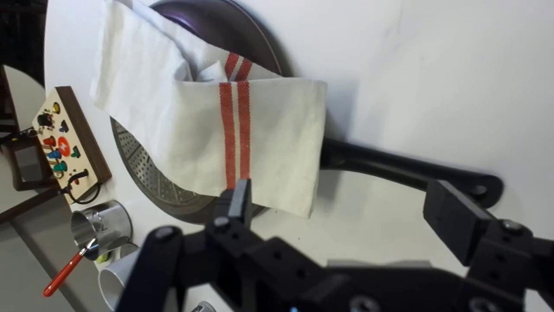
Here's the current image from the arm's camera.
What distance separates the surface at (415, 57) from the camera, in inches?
around 11.0 in
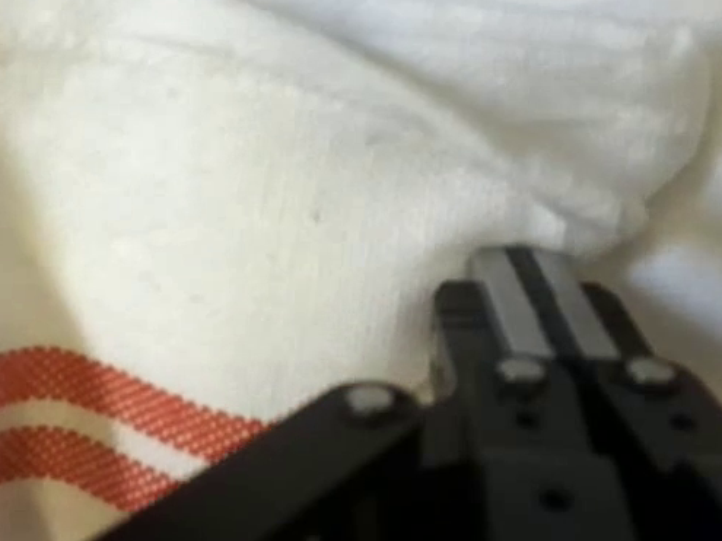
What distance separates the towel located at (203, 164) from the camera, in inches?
around 7.0 in
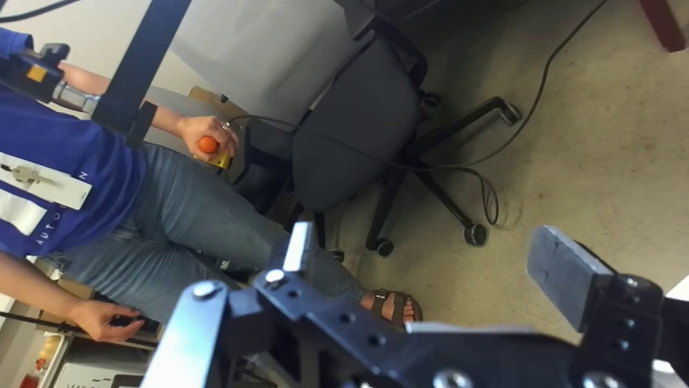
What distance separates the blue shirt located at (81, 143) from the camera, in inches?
around 29.0 in
